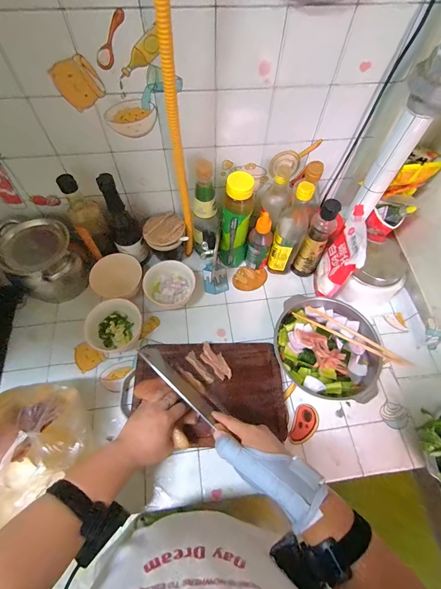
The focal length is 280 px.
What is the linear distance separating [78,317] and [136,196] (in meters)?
0.31

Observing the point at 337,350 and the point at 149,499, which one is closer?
the point at 149,499

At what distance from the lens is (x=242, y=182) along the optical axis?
1.749 feet

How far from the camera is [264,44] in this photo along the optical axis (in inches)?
16.38

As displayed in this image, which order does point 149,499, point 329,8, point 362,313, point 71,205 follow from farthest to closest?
point 362,313 > point 71,205 > point 149,499 > point 329,8

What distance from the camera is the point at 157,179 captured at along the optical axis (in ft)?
1.97

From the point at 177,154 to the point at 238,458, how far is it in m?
0.50

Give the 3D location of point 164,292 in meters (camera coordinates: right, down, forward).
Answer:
(-0.130, -0.004, 0.654)

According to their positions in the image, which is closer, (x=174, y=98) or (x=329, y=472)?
(x=174, y=98)

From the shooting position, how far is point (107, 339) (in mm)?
607

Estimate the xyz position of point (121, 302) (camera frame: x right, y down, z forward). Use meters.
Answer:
(-0.210, 0.016, 0.591)

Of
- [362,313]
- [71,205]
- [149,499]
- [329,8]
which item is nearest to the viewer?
[329,8]

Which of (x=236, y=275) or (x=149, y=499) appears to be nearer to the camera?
(x=149, y=499)

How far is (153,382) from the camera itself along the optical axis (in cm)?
52.1

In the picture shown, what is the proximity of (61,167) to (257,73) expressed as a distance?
0.40 m

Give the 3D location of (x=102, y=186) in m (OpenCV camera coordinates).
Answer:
(-0.222, -0.203, 0.529)

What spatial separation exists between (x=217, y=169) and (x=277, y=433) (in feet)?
1.76

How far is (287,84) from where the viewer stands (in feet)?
1.54

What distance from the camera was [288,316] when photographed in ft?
2.11

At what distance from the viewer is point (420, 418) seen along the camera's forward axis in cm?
54.8

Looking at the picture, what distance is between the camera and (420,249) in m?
0.65

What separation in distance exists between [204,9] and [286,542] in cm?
70.5

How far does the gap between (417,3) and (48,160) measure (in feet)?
2.11
